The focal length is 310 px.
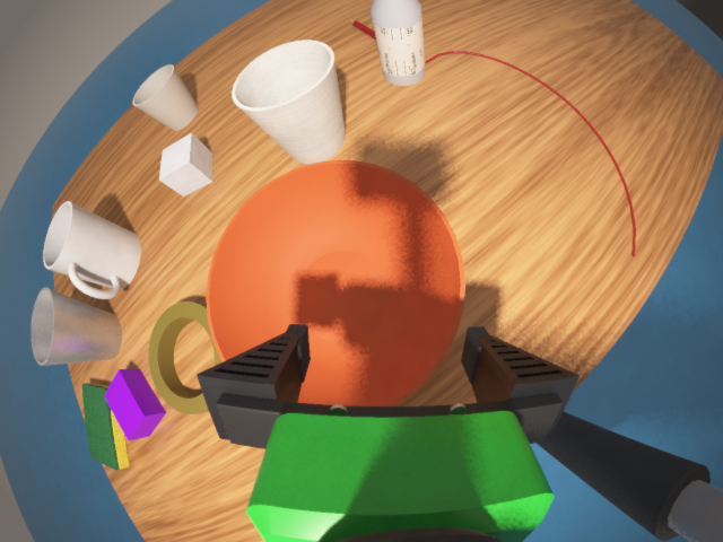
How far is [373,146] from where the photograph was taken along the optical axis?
28.3 centimetres

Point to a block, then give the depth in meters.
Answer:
(134,403), 0.230 meters

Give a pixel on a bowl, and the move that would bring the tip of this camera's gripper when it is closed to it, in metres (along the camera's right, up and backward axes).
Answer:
(341, 280), offset (-0.028, 0.025, -0.118)

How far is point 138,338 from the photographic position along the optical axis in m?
0.285

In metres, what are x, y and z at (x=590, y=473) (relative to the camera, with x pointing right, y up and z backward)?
(0.318, -0.282, -0.274)

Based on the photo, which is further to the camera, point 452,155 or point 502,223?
point 452,155

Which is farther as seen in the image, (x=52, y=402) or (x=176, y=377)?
(x=52, y=402)

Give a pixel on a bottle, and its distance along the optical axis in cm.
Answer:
[399,40], 23.6 cm

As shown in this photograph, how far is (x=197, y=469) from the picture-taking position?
23.6 cm

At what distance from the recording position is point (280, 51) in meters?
0.221

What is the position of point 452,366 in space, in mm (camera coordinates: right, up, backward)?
(71, -74, -223)

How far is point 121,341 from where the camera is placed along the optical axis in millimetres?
290

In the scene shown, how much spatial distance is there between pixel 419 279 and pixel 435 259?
0.074 feet

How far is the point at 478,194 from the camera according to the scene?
0.827 ft

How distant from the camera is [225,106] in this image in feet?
1.138

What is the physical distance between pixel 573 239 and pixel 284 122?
26.3 cm

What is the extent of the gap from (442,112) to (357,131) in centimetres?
9.1

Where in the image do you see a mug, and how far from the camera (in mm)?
[90,251], 238 mm

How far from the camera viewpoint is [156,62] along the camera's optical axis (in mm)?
1624

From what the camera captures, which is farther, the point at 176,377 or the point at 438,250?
the point at 176,377

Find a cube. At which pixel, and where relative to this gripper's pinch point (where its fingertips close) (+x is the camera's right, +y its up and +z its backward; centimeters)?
(186,165), offset (-19.6, 14.5, -14.0)

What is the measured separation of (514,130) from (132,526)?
76.76 inches

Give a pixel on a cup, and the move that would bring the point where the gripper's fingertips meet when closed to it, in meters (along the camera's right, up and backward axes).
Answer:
(303, 115), offset (-0.057, 0.153, -0.079)
